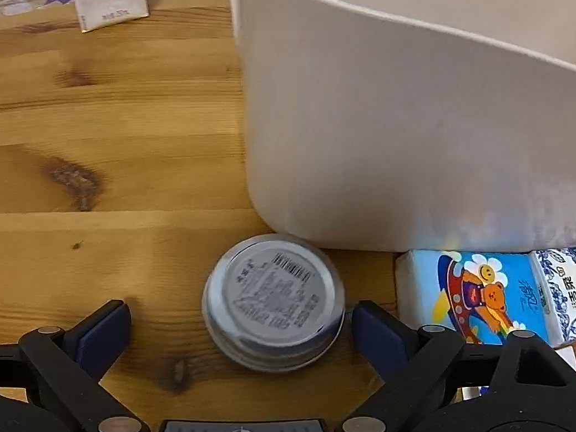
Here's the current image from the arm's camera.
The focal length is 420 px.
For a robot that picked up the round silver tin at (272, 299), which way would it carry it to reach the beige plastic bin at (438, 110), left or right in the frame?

right

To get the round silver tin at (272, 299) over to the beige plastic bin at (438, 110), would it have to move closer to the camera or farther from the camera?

closer

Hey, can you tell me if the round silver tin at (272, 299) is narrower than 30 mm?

no

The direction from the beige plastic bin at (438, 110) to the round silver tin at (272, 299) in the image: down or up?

down

